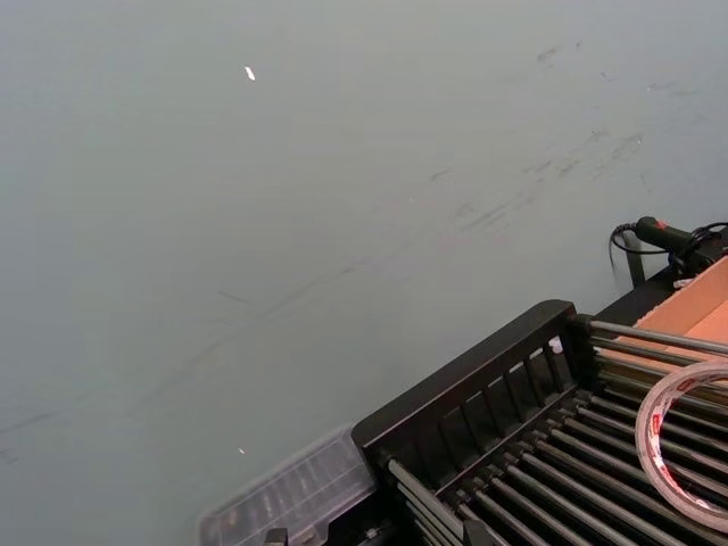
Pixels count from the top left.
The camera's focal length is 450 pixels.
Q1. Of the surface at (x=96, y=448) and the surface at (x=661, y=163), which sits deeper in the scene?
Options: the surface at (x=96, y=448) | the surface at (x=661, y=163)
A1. the surface at (x=661, y=163)

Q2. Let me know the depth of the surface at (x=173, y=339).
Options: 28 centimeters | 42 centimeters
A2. 42 centimeters

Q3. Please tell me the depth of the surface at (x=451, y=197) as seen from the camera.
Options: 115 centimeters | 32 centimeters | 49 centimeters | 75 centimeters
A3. 49 centimeters

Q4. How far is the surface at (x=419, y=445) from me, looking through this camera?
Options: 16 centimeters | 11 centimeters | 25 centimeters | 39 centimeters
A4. 39 centimeters

